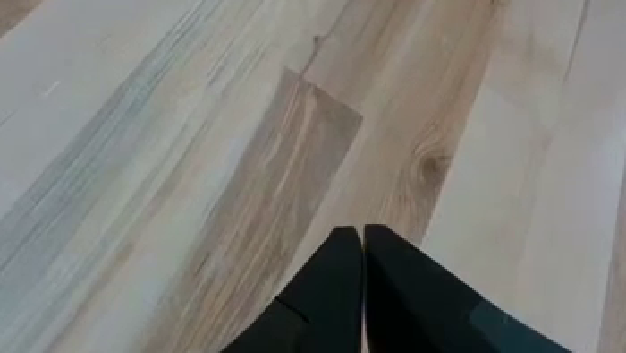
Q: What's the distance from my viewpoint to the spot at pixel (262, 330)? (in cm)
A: ~6.7 centimetres
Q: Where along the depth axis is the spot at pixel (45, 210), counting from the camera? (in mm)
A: ~188 millimetres
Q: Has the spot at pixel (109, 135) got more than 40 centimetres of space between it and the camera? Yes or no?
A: no
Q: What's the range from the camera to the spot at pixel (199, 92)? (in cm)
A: ~22.7 centimetres
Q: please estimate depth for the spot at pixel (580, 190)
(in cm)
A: ~28.1 centimetres
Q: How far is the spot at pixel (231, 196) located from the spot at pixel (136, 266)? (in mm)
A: ~42 millimetres
